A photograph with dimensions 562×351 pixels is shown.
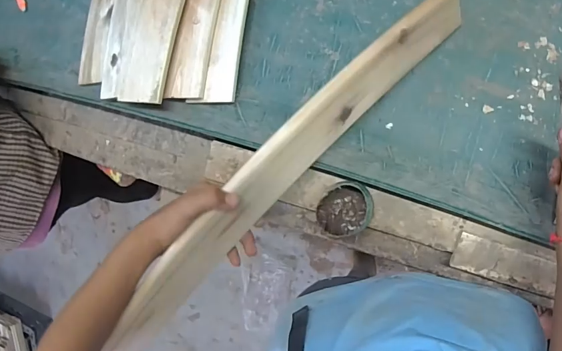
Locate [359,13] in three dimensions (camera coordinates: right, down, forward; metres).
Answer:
(0.092, -0.216, 0.509)

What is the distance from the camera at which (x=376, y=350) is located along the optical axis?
358 millimetres

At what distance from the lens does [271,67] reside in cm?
54.1

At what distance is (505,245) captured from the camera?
43.5 cm

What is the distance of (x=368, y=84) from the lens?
43.1 cm

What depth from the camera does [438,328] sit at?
0.36m

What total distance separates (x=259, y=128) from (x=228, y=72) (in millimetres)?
89

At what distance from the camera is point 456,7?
0.43m

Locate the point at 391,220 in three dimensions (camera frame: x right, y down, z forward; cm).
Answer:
(13.4, 5.4, 48.7)

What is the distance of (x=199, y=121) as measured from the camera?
54.0 cm

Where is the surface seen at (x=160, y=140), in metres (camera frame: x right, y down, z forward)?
(-0.184, -0.057, 0.609)

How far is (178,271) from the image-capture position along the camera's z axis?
427mm

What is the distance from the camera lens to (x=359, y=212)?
477 mm
